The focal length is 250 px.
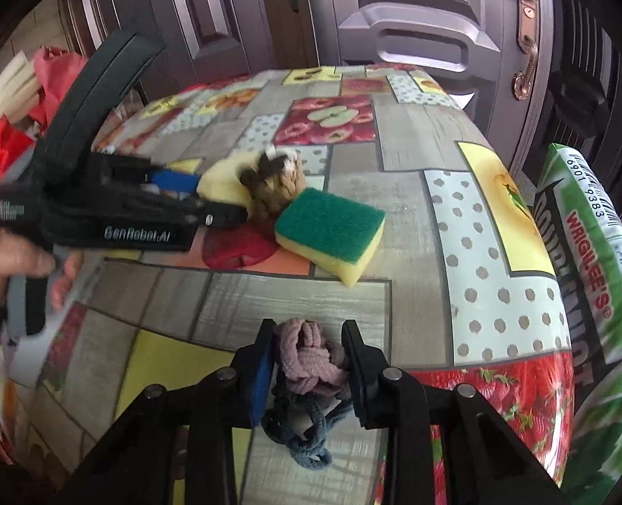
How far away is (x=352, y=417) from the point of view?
0.105 metres

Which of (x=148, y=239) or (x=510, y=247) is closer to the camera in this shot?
(x=148, y=239)

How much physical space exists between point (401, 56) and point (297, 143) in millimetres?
641

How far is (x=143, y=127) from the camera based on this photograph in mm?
431

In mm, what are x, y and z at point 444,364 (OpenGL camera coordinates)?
(72, -59, -110)

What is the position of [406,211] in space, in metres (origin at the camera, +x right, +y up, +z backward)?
(0.071, 0.031, -0.175)

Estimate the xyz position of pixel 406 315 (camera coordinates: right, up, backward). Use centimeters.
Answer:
(5.4, -3.5, -13.1)

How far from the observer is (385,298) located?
14.0cm

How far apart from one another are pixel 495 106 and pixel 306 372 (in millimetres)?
964

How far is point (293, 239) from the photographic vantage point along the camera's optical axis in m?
0.145

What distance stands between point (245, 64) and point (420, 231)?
0.871 meters

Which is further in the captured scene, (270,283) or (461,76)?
(461,76)

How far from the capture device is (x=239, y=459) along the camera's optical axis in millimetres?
95

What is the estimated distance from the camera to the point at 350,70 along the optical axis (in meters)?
0.425

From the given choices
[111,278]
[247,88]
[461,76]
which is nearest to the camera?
[111,278]

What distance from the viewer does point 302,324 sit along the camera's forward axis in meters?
0.105

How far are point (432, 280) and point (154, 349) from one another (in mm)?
185

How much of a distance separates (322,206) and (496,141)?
0.939 meters

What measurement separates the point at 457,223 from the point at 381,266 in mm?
69

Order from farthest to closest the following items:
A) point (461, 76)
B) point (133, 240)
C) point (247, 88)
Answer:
point (461, 76)
point (247, 88)
point (133, 240)

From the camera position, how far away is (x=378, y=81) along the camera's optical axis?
0.353 metres

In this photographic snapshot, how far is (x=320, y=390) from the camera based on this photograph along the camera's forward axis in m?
0.090

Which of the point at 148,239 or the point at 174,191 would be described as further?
the point at 174,191
